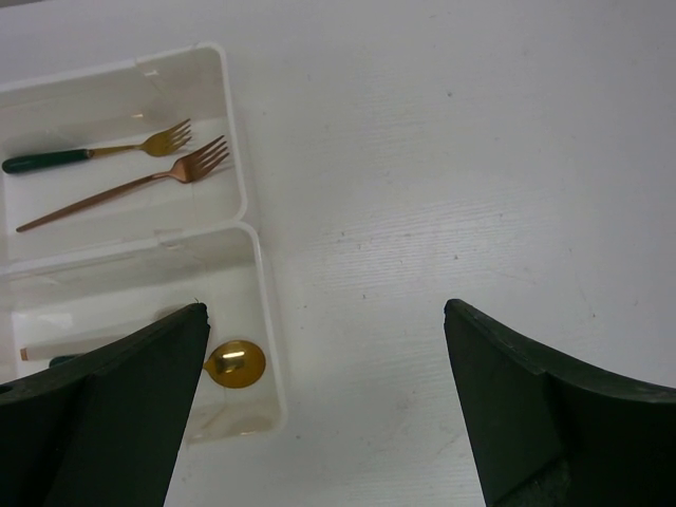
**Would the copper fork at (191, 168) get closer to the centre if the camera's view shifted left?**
Yes

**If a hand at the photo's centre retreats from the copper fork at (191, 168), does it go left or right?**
Right

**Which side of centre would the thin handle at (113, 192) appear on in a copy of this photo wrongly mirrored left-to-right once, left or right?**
Right

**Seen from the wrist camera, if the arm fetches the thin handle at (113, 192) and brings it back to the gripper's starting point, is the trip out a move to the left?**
Yes

